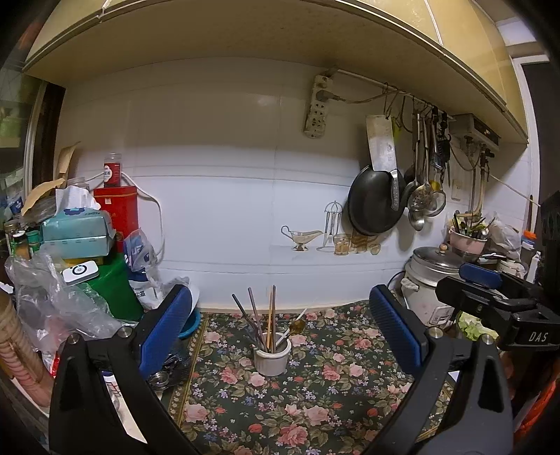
1. How far away does the spot at pixel (107,197) sit from the point where this was shot in metres?
Its depth is about 0.456 m.
2. the depth at the spot at pixel (134,316) in metres?
0.448 m.
3. between the spot at pixel (337,302) and the spot at pixel (271,193) which is further from camera
The spot at pixel (337,302), I'd say.
4. How much distance separates the camera from the spot at pixel (371,353) in metres?
The depth is 0.521 m.
